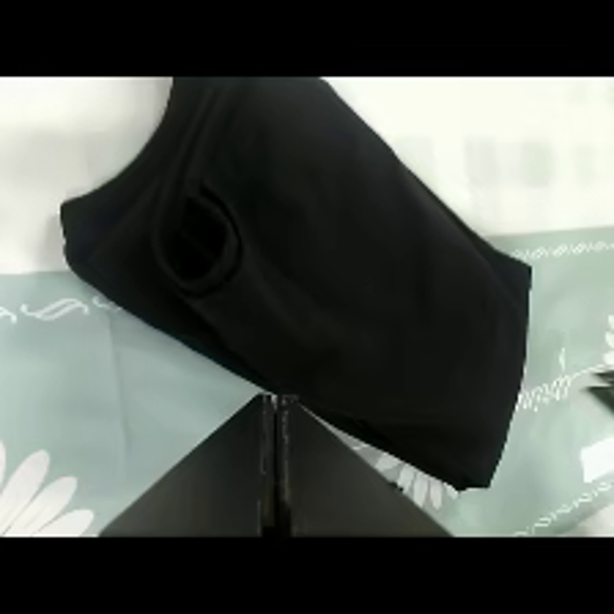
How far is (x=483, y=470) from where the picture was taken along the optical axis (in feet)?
1.622

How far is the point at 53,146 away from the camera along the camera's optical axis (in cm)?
32.7

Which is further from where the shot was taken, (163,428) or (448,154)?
(448,154)

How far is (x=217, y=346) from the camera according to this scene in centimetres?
37.3

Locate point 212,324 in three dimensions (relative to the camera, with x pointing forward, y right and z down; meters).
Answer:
(0.368, -0.041, 0.004)

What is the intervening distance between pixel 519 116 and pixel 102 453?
1.488 ft

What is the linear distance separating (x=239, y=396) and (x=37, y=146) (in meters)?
0.173

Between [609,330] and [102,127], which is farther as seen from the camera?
[609,330]

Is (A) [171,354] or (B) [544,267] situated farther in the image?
(B) [544,267]

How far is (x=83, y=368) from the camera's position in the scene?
330 mm

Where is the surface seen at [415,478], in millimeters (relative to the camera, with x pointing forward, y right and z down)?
(471, 92, 115)

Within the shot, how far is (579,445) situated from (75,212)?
494 mm

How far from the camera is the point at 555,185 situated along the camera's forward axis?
0.601 m

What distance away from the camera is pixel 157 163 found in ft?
1.163

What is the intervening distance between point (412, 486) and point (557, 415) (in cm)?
19.3

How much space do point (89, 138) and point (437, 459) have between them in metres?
0.314

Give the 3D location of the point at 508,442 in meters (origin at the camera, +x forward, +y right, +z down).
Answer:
(0.541, 0.183, 0.103)

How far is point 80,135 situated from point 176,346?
0.396 ft

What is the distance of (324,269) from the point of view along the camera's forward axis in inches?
16.33

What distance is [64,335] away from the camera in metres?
0.325

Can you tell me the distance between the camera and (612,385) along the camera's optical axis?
0.638 meters
